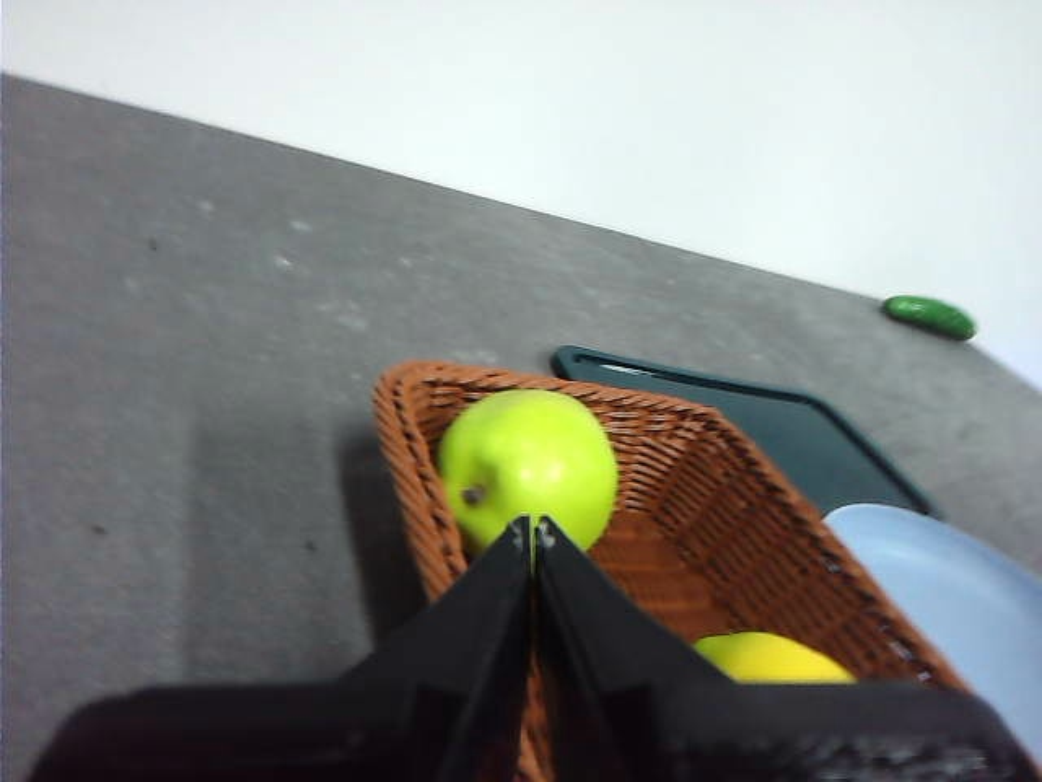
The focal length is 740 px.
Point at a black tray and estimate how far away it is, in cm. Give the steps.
Position in the image: (826, 456)
Edges: (634, 359), (939, 517)
Span in pixels = √((939 - 634)² + (517 - 359)²) = 343 px
Physical span ≈ 24.4 cm
Depth = focal length × physical span / span in pixels = 740 × 24.4 / 343 = 52.6 cm
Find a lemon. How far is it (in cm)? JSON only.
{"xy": [766, 658], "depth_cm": 23.6}
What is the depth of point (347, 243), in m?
0.562
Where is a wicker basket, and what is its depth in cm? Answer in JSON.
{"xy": [713, 544], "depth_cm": 35.6}
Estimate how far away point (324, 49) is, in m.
0.674
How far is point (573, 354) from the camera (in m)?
0.529
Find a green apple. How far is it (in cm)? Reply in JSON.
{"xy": [529, 452], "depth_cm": 26.3}
